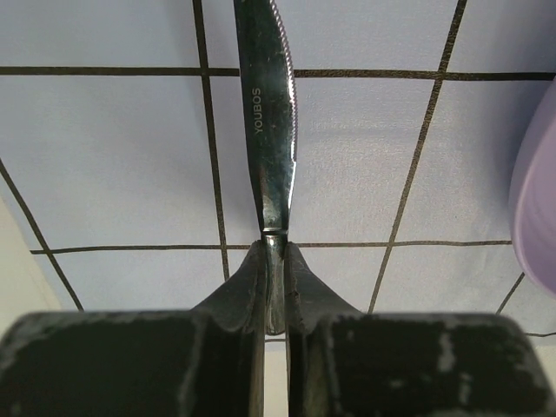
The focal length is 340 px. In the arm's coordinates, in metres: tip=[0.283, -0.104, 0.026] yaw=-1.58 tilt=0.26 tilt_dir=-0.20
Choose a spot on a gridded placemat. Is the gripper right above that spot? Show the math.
Gridded placemat: at (114, 156)
Where the gripper would land: (275, 251)
Offset right in the picture ≈ -0.062 m
Offset up in the picture ≈ 0.041 m
Picture right, in the arm's axes = (cos(yaw), sin(yaw)) = (cos(-1.58), sin(-1.58)) = (-0.009, -1.000)
Picture up, in the arm's axes = (-sin(yaw), cos(yaw)) = (1.000, -0.009)
Move = offset right × picture right + offset up × picture up = -0.062 × (-0.009, -1.000) + 0.041 × (1.000, -0.009) = (0.042, 0.062) m
New position = tip + move = (0.283, -0.104) + (0.042, 0.062) = (0.325, -0.042) m
Distance to move = √(0.042² + 0.062²) = 0.075 m
Lined up (within 0.02 m)? 0.075 ≥ 0.02, so no
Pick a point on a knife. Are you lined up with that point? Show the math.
Knife: at (271, 130)
Where the gripper would land: (275, 251)
Offset right in the picture ≈ -0.001 m
Offset up in the picture ≈ 0.058 m
Picture right, in the arm's axes = (cos(yaw), sin(yaw)) = (cos(-1.58), sin(-1.58)) = (-0.009, -1.000)
Picture up, in the arm's axes = (-sin(yaw), cos(yaw)) = (1.000, -0.009)
Move = offset right × picture right + offset up × picture up = -0.001 × (-0.009, -1.000) + 0.058 × (1.000, -0.009) = (0.058, 0.000) m
New position = tip + move = (0.283, -0.104) + (0.058, 0.000) = (0.341, -0.104) m
Distance to move = √(0.058² + 0.000²) = 0.058 m
Lined up (within 0.02 m)? 0.058 ≥ 0.02, so no
